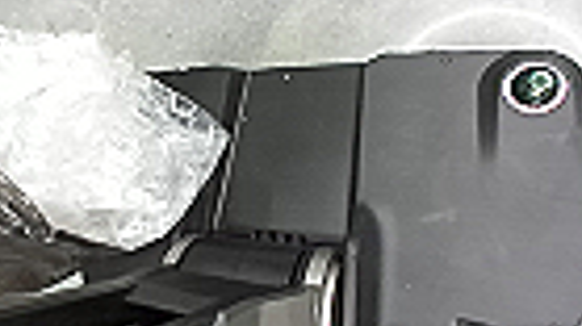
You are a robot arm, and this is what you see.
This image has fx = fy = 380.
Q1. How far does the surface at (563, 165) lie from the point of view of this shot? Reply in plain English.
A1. The camera is 36.1 cm from the surface at (563, 165).

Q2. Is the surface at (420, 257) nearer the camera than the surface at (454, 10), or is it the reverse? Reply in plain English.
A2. The surface at (420, 257) is in front.

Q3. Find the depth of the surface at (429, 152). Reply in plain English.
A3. Close to 40.5 cm.

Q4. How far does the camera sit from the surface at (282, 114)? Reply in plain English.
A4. 52.3 cm, roughly.

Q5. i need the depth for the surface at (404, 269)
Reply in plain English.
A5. Depth: 38.0 cm.

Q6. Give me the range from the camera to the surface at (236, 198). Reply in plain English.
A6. Approximately 50.0 cm.

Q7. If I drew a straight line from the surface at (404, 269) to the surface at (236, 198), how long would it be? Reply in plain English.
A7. I get 22.8 cm.

